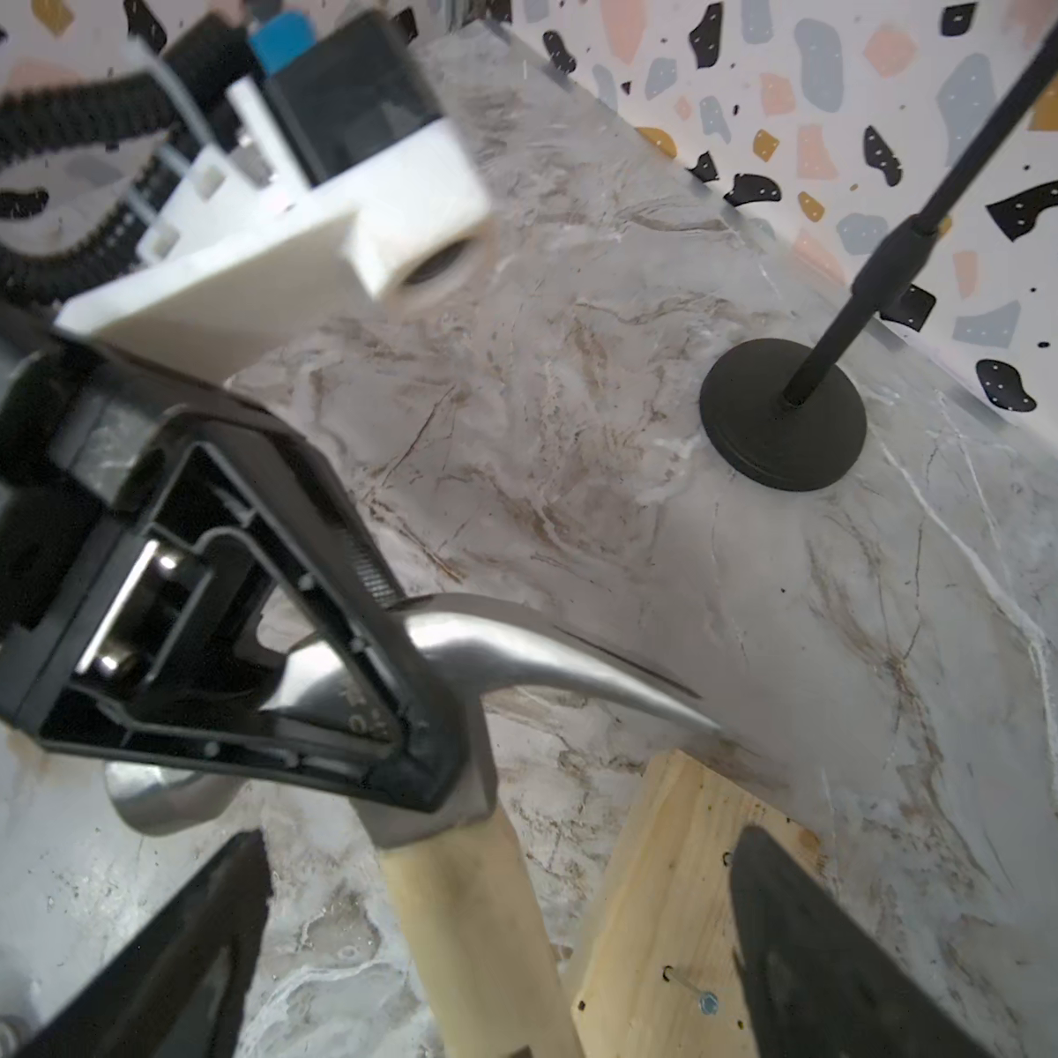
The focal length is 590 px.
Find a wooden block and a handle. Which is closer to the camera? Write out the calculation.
Wooden block: pixel (658, 920), depth ≈ 26.8 cm
Handle: pixel (458, 879), depth ≈ 12.5 cm
Depths: 12.5 < 26.8
Answer: handle
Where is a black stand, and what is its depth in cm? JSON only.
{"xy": [781, 406], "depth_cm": 41.4}
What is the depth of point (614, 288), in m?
0.47
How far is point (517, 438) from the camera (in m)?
0.41
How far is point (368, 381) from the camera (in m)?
0.43
